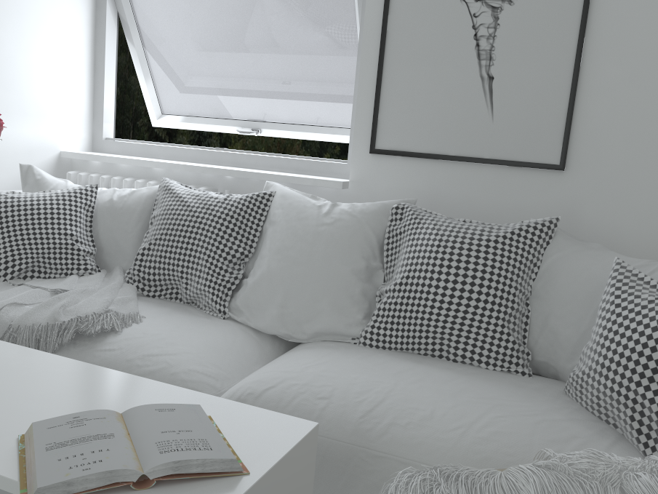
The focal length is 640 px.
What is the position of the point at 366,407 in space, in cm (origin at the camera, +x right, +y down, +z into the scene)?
(9, 40, 158)

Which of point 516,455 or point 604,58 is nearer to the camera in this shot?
point 516,455

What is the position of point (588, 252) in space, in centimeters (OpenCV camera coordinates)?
(76, 2, 189)

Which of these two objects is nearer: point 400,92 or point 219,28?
point 400,92

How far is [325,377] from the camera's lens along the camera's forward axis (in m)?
1.70

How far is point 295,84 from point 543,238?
1.57 metres

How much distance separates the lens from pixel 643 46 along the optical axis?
215cm

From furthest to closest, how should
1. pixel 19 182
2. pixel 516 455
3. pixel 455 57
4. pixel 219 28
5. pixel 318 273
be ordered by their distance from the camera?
pixel 219 28 → pixel 19 182 → pixel 455 57 → pixel 318 273 → pixel 516 455

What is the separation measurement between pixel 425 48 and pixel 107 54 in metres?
1.62

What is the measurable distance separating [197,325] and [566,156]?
54.5 inches

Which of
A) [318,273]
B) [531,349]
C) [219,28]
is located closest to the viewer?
[531,349]

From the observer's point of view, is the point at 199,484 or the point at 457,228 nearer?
the point at 199,484

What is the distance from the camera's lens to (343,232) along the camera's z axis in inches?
83.3

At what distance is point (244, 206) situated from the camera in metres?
2.31

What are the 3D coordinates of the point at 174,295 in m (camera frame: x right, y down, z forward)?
(-0.56, 0.17, 2.31)

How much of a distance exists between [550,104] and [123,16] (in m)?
2.09

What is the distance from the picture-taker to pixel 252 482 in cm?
102

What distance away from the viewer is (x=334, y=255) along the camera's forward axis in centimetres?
208

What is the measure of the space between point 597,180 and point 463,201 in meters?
0.46

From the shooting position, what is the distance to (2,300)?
2.03m

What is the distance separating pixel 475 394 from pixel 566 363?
1.14ft

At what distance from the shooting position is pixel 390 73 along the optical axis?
8.10ft

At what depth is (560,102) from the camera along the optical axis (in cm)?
226
